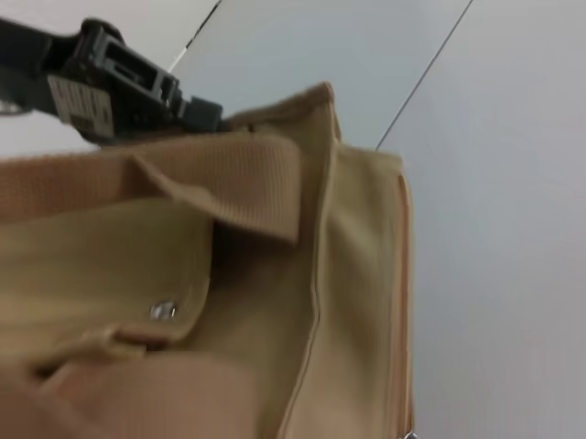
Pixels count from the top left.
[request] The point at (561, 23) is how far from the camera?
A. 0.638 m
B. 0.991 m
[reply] A. 0.638 m
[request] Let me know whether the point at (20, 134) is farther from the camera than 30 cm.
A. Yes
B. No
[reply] A. Yes
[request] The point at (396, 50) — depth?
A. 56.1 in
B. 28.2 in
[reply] B. 28.2 in
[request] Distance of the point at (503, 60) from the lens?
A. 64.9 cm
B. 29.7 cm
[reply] A. 64.9 cm
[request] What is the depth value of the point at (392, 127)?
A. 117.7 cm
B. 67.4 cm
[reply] B. 67.4 cm
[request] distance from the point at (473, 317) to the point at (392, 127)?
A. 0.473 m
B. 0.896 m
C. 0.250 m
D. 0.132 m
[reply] C. 0.250 m
